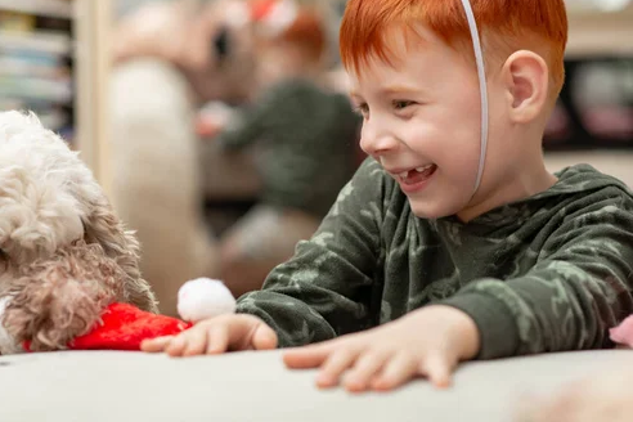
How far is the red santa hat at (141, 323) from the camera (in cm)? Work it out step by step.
Endpoints: (68, 346), (233, 296)
Actual size ≈ 12.3 cm
Size in pixels = √((233 − 68)² + (346 − 296)²) = 172 px
Focal length ≈ 1540 px
Depth = focal length × actual size ÷ size in pixels = 1540 × 12.3 ÷ 172 = 110.1 cm
